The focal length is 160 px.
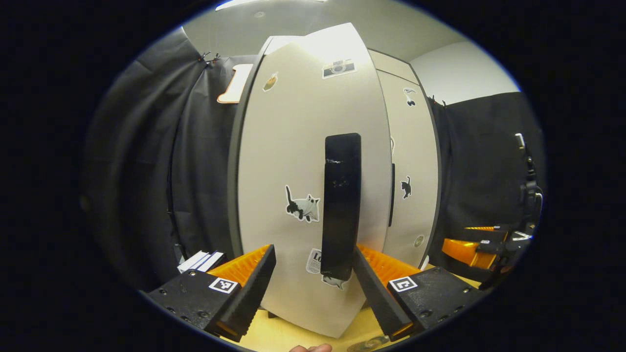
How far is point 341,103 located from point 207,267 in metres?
0.520

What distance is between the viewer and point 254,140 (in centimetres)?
23.2

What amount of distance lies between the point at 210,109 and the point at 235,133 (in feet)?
1.656

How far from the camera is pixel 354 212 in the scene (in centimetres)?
13.1

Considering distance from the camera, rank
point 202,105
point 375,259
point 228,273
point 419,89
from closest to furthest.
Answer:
1. point 228,273
2. point 375,259
3. point 419,89
4. point 202,105

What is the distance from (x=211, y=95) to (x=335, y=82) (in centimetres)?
69.7

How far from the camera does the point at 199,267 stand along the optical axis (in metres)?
0.283

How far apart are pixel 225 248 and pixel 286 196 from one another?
62.3 cm

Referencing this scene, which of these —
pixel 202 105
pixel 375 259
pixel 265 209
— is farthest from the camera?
pixel 202 105

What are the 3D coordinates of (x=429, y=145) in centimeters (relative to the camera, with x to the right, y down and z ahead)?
(32.3, -10.2, 33.2)

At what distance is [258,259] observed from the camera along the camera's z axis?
0.383 ft

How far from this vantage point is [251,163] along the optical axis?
232 mm

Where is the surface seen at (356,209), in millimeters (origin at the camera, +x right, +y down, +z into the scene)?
(39, 31, 131)

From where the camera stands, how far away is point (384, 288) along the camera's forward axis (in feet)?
0.215

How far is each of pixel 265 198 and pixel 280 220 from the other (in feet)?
0.138

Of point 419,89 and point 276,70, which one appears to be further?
point 419,89

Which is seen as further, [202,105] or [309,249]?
[202,105]

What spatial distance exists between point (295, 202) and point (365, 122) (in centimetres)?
12.9

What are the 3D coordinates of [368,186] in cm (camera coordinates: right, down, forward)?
(5.3, 0.9, 14.1)

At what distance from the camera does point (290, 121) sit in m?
0.196

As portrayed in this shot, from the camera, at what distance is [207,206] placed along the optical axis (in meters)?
0.548

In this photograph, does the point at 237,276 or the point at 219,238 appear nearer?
the point at 237,276

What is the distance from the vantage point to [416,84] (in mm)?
344
